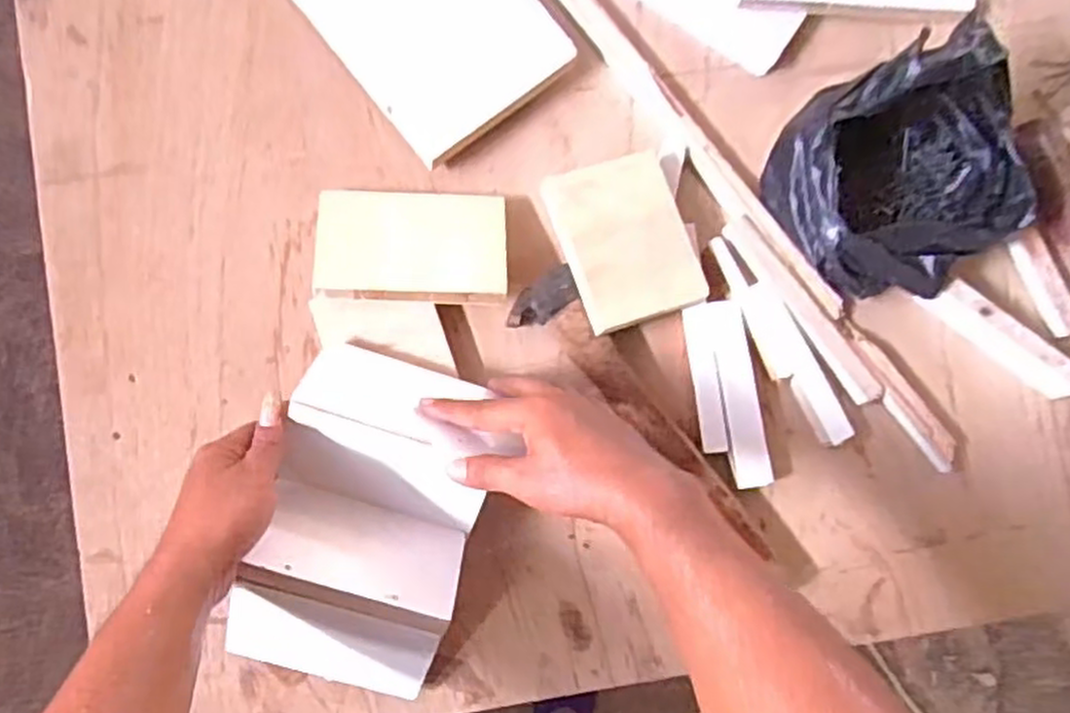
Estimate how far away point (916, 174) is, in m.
0.552
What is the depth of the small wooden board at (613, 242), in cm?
59.9
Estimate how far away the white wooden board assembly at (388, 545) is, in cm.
55.1
